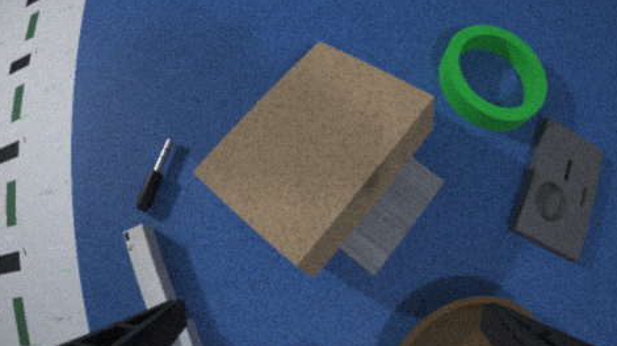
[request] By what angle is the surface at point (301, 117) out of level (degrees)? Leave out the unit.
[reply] 15
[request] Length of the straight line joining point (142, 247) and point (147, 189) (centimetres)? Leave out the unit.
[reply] 4.7
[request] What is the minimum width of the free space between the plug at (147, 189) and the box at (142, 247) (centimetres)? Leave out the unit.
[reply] 1.2
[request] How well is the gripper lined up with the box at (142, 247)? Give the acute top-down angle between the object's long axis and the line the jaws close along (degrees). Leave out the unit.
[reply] 65
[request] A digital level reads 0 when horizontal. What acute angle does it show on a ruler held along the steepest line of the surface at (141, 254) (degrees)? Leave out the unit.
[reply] 0
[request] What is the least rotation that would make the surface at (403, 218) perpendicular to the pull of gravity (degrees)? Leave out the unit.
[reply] 0
